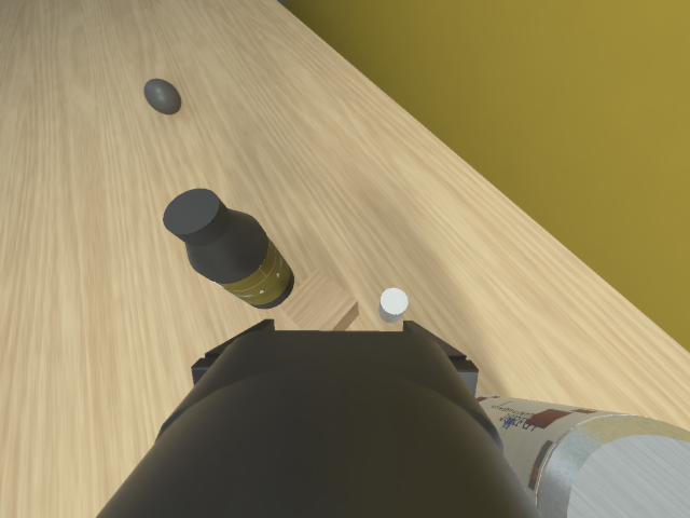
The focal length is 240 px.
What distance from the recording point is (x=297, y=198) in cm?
27.0

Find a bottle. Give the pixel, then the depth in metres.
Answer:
[230, 248], 0.140 metres

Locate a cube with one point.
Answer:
(320, 304)

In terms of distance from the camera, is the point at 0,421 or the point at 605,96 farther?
the point at 605,96

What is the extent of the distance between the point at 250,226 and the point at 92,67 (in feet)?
1.98

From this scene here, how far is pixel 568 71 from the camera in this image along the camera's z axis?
0.38 meters

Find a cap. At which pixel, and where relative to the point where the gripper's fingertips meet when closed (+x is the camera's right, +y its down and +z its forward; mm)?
(392, 304), offset (38, -1, 50)

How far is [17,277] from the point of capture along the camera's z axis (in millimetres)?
254

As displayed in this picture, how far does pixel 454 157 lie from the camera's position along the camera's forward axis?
0.909ft

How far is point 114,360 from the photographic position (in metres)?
0.21

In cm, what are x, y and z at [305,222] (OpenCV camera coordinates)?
(-4.1, -3.8, 25.4)

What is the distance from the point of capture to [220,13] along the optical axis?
1.654 feet

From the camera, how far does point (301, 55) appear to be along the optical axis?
0.40 metres

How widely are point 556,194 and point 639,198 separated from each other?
4.63 inches

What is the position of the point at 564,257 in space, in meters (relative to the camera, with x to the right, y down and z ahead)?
(0.195, -0.001, 0.215)

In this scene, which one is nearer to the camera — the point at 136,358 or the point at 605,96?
the point at 136,358

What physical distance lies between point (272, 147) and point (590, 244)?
61.0 centimetres

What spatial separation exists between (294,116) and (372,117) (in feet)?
0.35

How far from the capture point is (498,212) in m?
0.24

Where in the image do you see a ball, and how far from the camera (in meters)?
(162, 96), 0.327 meters

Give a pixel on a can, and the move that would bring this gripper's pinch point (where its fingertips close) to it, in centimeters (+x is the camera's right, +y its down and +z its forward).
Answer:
(593,459), offset (6.9, 1.8, -6.4)

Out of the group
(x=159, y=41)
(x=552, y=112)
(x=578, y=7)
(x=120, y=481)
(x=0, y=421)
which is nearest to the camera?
(x=120, y=481)
